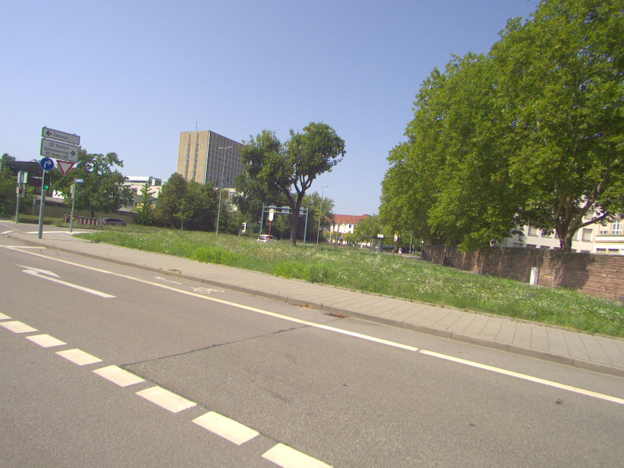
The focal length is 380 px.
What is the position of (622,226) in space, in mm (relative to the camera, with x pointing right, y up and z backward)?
(47712, 1153, -61944)

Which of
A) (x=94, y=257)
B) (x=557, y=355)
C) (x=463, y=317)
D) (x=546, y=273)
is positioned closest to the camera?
(x=557, y=355)

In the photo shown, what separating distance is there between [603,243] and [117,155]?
80848 millimetres

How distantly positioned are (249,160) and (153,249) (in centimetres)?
1657

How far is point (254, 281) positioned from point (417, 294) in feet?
16.3

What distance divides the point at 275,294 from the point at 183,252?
25.7 feet

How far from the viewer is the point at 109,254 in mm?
14708

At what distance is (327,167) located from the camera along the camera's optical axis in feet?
106

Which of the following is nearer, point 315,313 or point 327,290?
point 315,313

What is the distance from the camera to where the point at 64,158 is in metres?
18.6

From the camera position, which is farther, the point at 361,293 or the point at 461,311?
the point at 361,293

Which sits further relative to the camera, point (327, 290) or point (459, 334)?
point (327, 290)

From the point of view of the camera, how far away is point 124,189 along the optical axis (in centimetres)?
6431

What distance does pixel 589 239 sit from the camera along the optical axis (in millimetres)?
66573

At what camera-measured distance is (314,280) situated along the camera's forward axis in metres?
12.9

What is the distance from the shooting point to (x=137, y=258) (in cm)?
1446

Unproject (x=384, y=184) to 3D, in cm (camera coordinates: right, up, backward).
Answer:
(838, 554, -4576)

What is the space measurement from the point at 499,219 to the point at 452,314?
2261cm

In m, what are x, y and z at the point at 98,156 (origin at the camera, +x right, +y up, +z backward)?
(-35.00, 12.28, -61.79)

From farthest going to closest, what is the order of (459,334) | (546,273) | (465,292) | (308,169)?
(308,169)
(546,273)
(465,292)
(459,334)

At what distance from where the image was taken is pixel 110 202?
174 ft

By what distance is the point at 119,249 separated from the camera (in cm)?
1696

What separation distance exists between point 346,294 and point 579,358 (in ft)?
19.0
